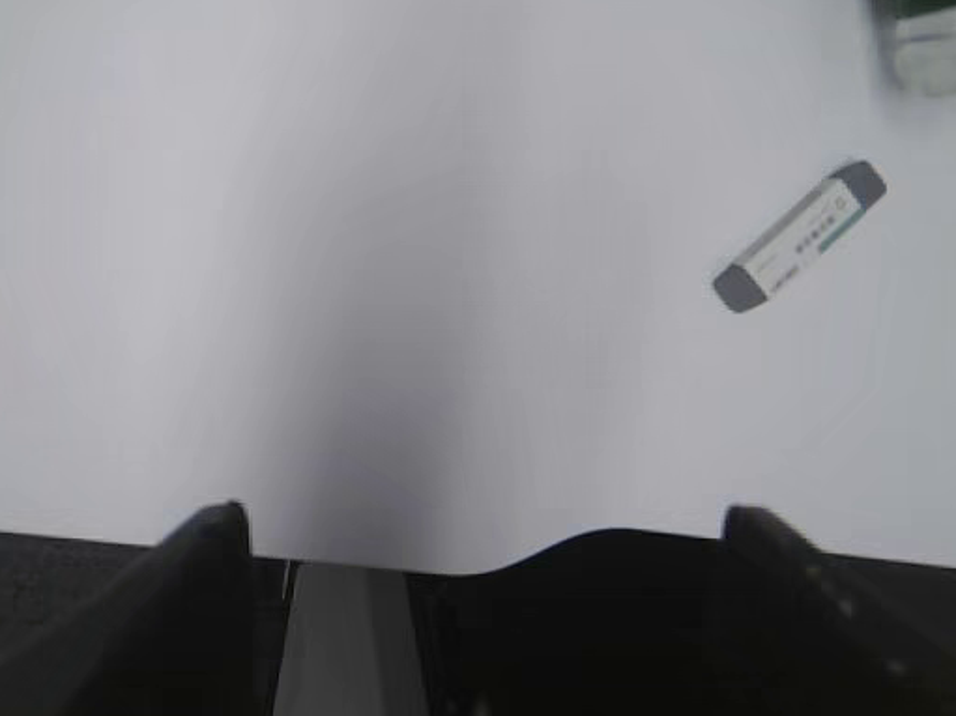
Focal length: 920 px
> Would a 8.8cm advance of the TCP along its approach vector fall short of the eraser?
Yes
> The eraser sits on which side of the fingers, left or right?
Right
